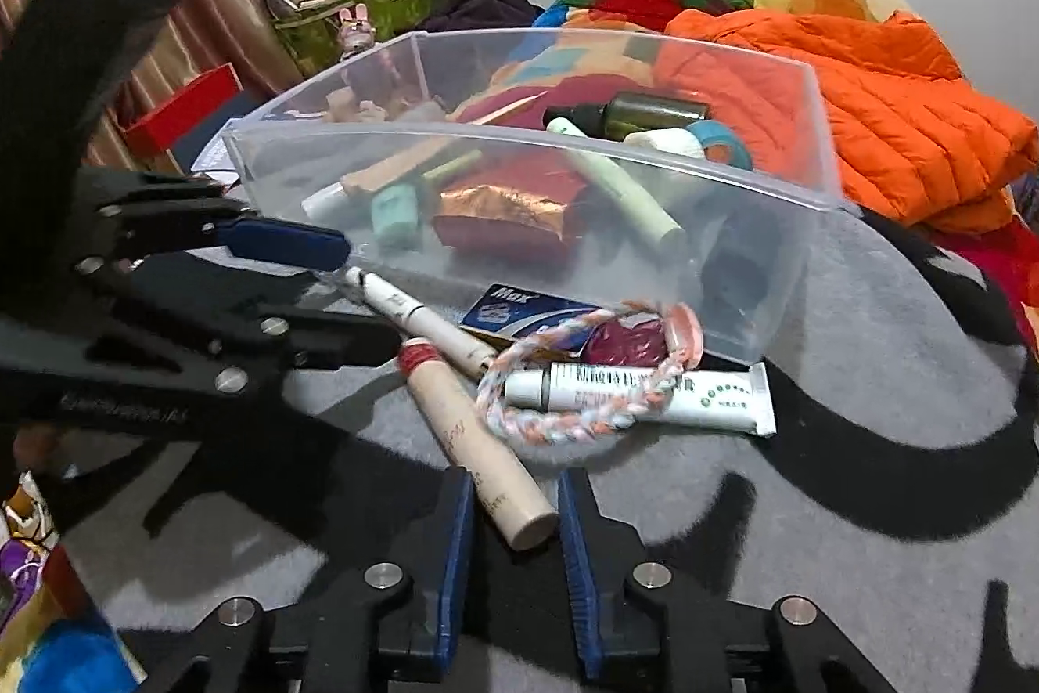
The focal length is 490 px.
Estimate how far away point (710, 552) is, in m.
0.118
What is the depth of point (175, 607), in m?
0.118
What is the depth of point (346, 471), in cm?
14.8
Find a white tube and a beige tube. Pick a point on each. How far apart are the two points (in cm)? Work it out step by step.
White tube: pixel (730, 401), depth ≈ 13.7 cm
Beige tube: pixel (508, 493), depth ≈ 11.9 cm
Gap in the image plane ≈ 7.1 cm
Depth gap = 13.7 − 11.9 = 1.8 cm
Distance = √(gap in the image plane² + depth gap²) = √(7.1² + 1.8²) = 7.3 cm
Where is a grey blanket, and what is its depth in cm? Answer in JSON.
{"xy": [904, 496], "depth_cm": 11.5}
